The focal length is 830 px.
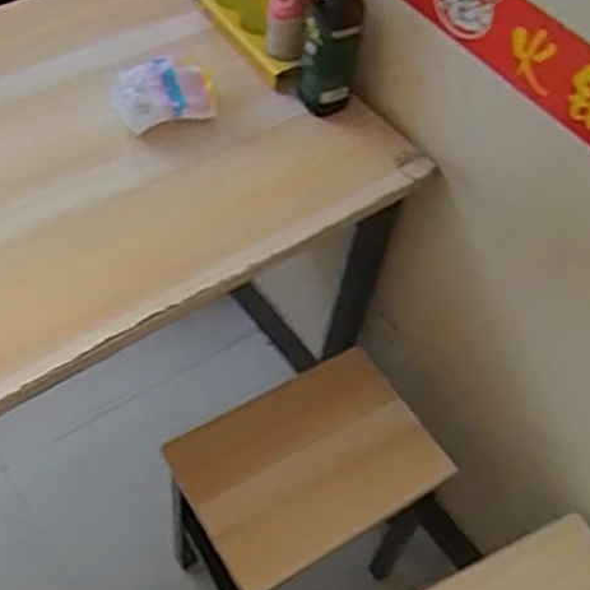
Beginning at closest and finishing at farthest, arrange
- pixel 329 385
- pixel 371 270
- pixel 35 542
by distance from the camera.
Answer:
pixel 329 385, pixel 371 270, pixel 35 542

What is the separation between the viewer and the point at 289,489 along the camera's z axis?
1.136 metres

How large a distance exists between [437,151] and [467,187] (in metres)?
0.078

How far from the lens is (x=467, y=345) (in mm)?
1339

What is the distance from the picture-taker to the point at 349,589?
146.9cm

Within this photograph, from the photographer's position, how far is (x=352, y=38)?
103.0 centimetres

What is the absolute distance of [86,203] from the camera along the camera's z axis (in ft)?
3.269

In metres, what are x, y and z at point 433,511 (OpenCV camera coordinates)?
(0.237, 0.369, 1.438)

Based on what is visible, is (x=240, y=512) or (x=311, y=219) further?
(x=240, y=512)

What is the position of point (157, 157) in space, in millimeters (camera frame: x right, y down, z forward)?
(-174, -174, 1044)

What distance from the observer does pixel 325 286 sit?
1647 mm

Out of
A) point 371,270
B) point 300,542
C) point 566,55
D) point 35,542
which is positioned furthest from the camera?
point 35,542

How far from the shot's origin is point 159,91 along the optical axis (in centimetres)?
102.6

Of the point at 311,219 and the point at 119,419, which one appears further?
the point at 119,419

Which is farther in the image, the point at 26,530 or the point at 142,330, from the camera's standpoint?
the point at 26,530

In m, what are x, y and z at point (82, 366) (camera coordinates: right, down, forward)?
(-0.222, 0.074, 0.866)

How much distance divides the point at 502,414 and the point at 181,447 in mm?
539

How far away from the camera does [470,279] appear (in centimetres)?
129.1

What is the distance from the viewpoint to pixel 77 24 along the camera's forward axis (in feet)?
3.764

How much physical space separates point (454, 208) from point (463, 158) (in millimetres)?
86

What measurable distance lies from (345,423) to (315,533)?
0.533 feet

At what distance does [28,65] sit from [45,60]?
0.023 meters

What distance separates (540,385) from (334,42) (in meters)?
0.638
